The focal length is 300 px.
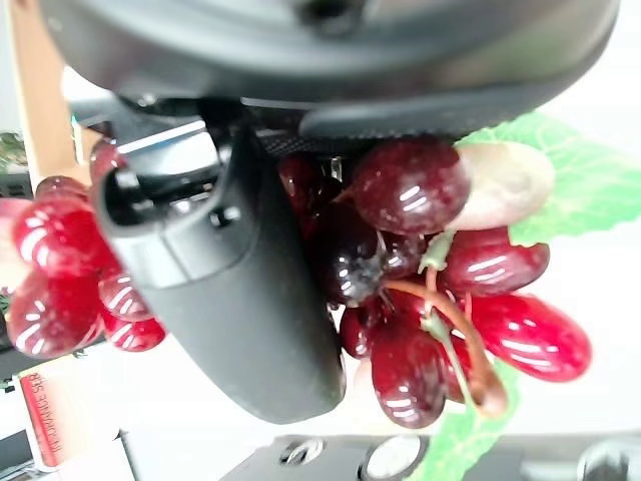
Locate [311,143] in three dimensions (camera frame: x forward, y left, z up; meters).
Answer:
(0.073, 0.002, 0.026)

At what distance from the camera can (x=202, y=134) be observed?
0.160 feet

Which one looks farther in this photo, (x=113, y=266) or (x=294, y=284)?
(x=113, y=266)

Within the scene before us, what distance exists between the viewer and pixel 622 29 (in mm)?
398

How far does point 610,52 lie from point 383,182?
0.59m

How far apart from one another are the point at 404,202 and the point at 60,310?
0.326 feet

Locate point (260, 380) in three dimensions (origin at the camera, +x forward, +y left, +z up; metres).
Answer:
(0.071, 0.014, -0.031)

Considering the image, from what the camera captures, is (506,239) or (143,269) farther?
(506,239)

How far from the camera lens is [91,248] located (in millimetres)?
87

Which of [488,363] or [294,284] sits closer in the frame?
[294,284]

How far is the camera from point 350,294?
7.4cm

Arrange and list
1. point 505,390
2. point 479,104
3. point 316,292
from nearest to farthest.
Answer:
point 479,104 < point 316,292 < point 505,390

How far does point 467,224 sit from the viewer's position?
82mm

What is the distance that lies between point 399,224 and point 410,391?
1.85 inches

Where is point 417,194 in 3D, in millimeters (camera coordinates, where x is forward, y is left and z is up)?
(63, -21, 11)

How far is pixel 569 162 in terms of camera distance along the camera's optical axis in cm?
9.8

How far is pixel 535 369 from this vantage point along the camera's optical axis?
94mm

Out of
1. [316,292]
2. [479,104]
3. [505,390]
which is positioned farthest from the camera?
[505,390]

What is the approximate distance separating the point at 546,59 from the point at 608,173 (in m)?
0.08

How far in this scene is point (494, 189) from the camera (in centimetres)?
7.4

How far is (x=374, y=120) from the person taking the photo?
53 millimetres

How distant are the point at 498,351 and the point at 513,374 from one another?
27 mm
